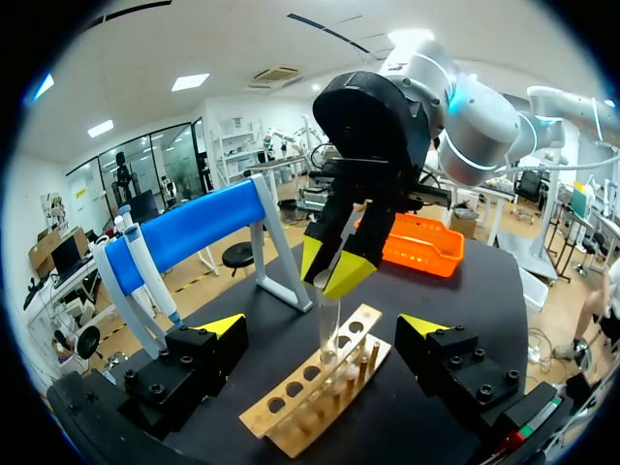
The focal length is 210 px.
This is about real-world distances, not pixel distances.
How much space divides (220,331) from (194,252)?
0.218m

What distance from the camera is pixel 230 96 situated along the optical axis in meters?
3.599

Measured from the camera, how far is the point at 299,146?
8.641 feet

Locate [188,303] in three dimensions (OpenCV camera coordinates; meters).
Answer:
(-1.166, 0.549, 1.501)

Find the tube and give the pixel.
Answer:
[329,325]

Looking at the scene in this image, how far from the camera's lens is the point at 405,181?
14.4 centimetres

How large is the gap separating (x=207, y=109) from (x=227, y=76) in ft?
3.889

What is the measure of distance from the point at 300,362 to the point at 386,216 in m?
0.284

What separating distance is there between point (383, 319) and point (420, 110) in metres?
0.354

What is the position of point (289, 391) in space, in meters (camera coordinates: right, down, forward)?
(-0.047, 0.232, 0.255)

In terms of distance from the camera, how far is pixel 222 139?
3.691 m

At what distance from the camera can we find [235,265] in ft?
4.337

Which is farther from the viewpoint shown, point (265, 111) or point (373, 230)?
point (265, 111)

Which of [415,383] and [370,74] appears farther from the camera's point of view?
[415,383]

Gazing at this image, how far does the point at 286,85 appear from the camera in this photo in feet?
11.950

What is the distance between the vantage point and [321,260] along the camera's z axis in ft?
0.555

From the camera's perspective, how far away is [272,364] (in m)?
0.302
